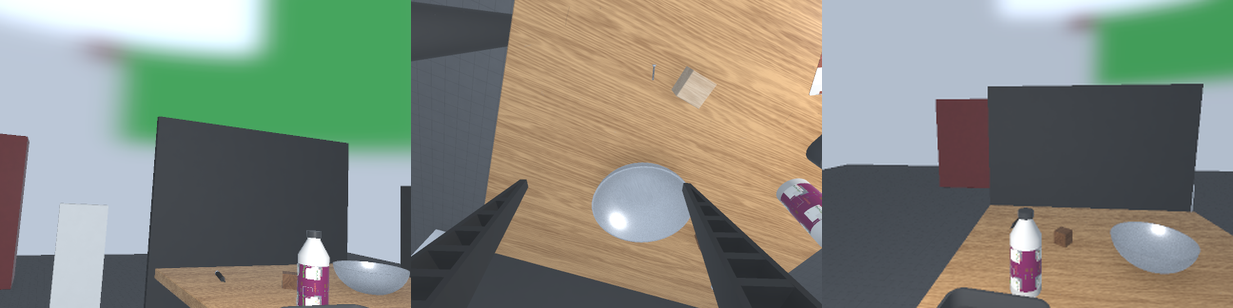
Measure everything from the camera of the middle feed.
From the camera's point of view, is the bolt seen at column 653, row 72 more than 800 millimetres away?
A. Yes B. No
B
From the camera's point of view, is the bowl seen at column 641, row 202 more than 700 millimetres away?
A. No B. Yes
A
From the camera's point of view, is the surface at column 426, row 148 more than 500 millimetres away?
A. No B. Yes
B
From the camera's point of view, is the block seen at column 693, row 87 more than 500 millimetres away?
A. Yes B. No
B
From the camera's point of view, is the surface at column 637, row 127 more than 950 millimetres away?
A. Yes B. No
B
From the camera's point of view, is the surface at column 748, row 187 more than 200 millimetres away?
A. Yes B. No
A
